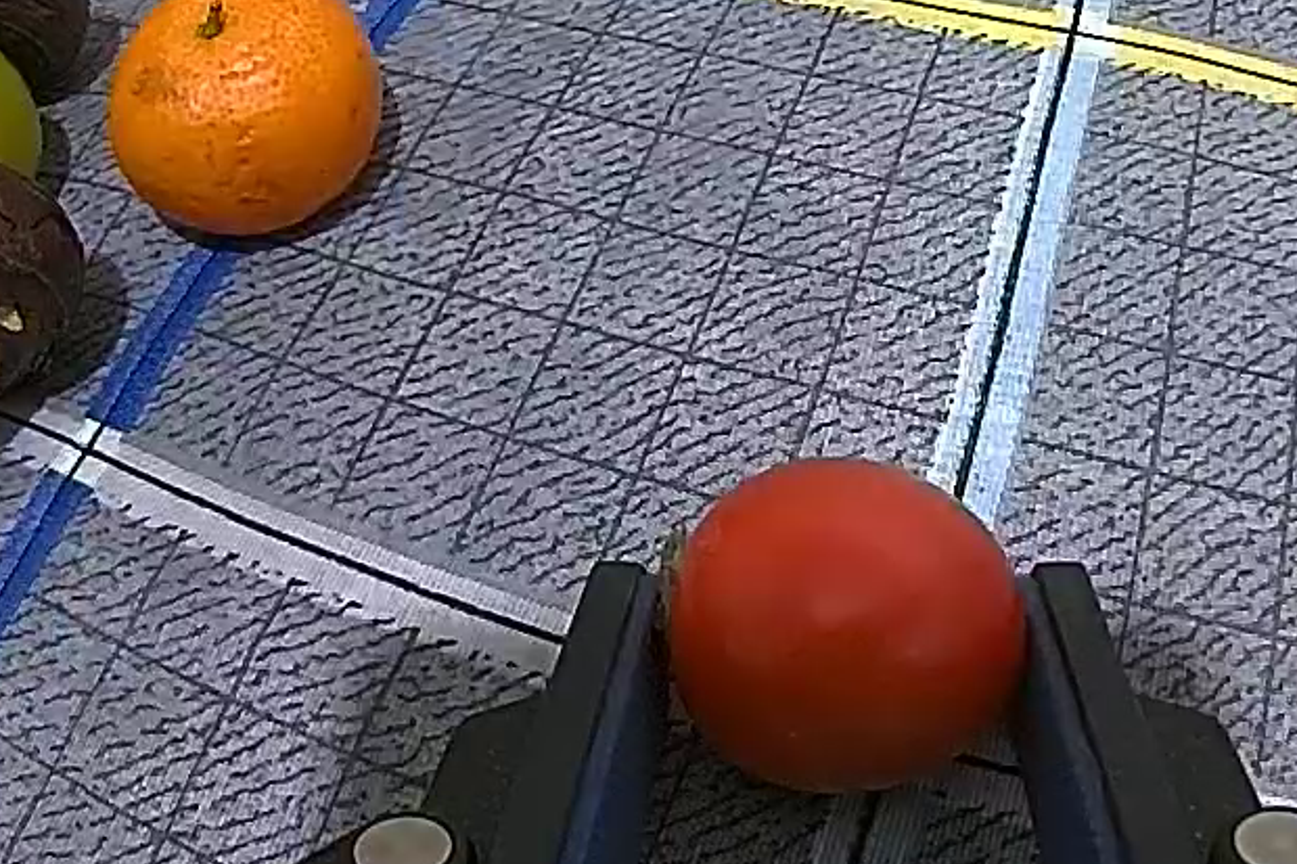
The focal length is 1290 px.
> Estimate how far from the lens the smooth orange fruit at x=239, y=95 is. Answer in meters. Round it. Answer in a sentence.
The smooth orange fruit at x=239, y=95 is at a depth of 0.15 m.
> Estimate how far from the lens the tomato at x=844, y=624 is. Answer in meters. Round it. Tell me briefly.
The tomato at x=844, y=624 is at a depth of 0.10 m.
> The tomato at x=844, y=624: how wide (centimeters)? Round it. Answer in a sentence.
The real-world width of the tomato at x=844, y=624 is close to 3 cm.
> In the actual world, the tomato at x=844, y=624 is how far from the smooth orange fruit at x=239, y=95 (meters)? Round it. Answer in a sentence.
The real-world distance between the tomato at x=844, y=624 and the smooth orange fruit at x=239, y=95 is approximately 0.10 m.
